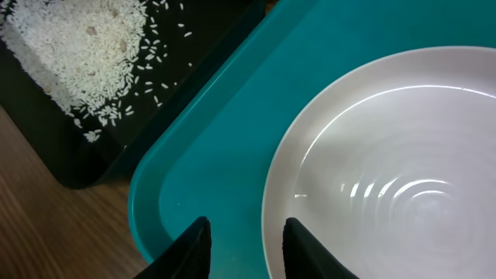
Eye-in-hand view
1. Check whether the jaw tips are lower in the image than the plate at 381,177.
yes
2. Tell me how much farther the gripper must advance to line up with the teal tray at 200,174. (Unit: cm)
8 cm
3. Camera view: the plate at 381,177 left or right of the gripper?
right
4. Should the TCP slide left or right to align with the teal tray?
left
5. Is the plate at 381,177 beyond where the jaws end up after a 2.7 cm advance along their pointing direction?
yes
